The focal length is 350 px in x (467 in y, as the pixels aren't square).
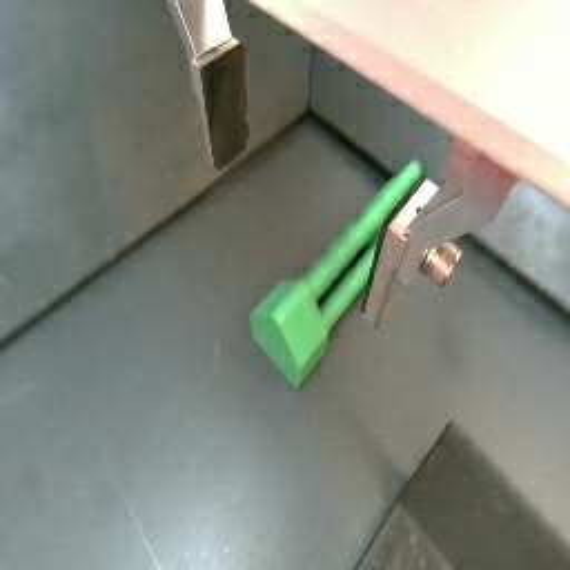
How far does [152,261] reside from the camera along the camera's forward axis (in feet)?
0.82

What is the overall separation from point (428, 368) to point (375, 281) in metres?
0.11

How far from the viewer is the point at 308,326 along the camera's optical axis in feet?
0.63

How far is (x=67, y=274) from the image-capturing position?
228 millimetres

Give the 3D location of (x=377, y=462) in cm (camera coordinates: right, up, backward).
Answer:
(5.4, -7.2, -18.8)

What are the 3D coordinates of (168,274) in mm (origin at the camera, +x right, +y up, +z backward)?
(-78, 5, -244)

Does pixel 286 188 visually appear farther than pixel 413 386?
Yes

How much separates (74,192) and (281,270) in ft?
0.47

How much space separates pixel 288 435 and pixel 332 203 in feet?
0.47

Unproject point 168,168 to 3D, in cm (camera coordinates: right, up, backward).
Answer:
(-8.1, 6.5, -25.6)

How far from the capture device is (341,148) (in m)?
0.31

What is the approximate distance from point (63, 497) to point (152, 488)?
0.151 feet

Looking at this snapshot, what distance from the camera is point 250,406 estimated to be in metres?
0.20

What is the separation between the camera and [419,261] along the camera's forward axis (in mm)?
109

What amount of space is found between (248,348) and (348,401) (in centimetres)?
6.6

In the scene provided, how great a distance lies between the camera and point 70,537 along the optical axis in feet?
0.56

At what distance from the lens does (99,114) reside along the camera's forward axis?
230 mm

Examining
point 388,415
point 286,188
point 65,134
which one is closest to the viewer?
point 388,415

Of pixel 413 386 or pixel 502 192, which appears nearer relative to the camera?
pixel 502 192

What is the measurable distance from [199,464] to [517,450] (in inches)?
6.92

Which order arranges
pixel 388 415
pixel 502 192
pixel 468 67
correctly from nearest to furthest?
pixel 468 67 → pixel 502 192 → pixel 388 415

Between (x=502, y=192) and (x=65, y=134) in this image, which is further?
(x=65, y=134)

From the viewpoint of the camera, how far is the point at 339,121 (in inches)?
11.89
